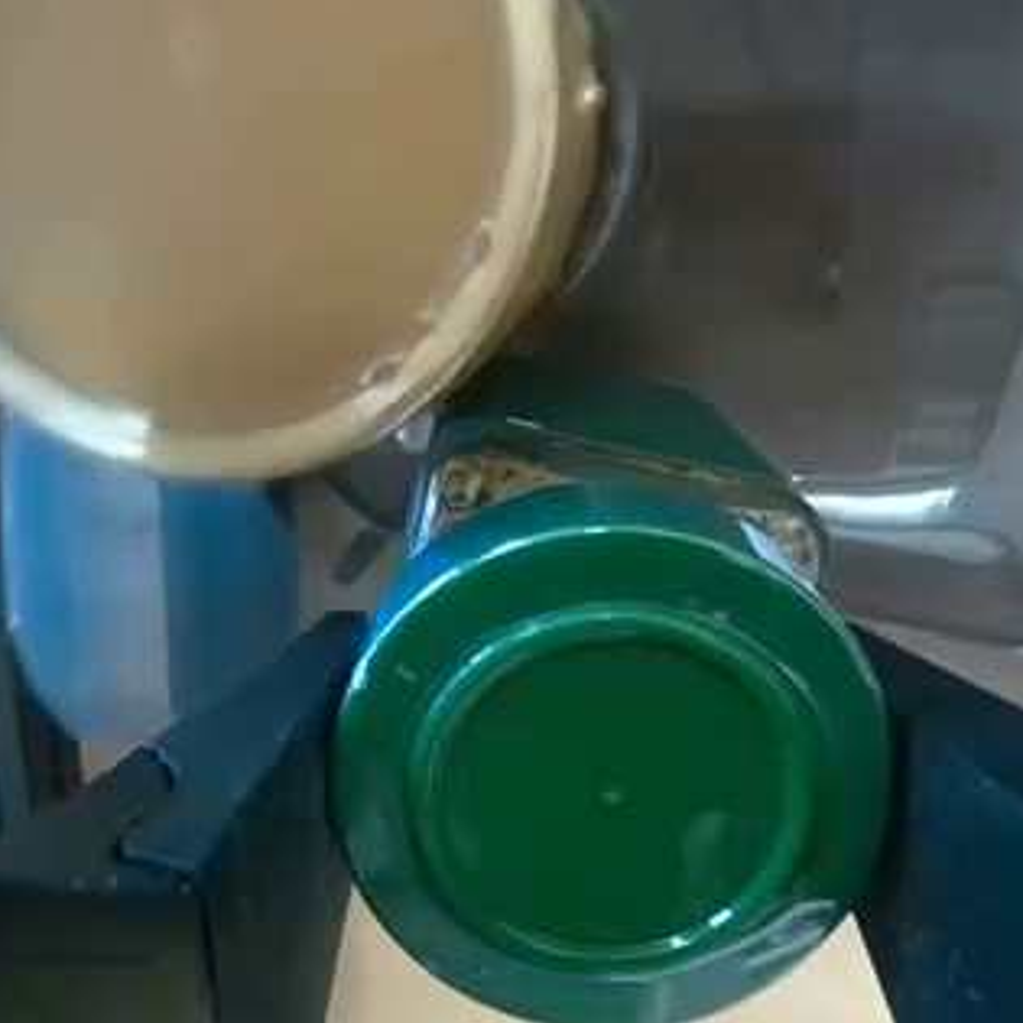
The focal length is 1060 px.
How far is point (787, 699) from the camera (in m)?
0.076
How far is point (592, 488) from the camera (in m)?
0.084
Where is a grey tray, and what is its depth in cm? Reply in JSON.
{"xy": [1001, 310], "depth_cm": 17.9}
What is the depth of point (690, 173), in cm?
18.4
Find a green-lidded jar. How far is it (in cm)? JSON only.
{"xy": [612, 742], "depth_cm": 7.8}
